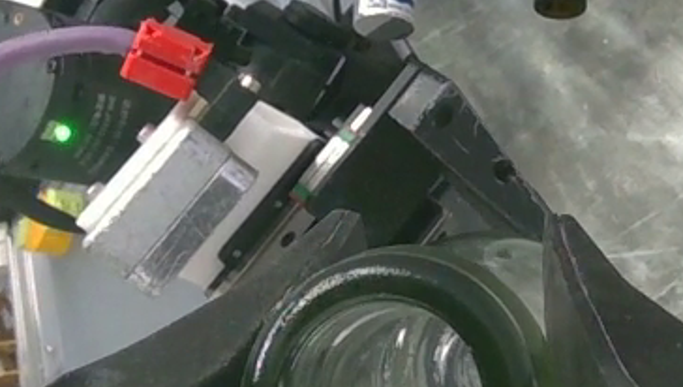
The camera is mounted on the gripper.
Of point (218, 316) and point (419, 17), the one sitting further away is point (419, 17).
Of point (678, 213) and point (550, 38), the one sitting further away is point (550, 38).
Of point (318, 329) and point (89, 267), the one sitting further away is point (89, 267).
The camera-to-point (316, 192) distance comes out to 27.0 cm.
